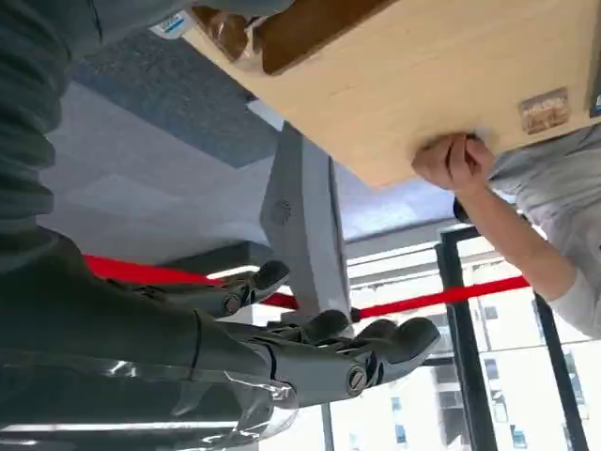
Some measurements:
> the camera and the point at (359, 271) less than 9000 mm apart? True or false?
True
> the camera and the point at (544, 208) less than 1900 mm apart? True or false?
True
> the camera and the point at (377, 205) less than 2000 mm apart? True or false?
False
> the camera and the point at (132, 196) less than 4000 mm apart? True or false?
True
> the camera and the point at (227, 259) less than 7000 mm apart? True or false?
True
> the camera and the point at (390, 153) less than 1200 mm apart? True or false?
True
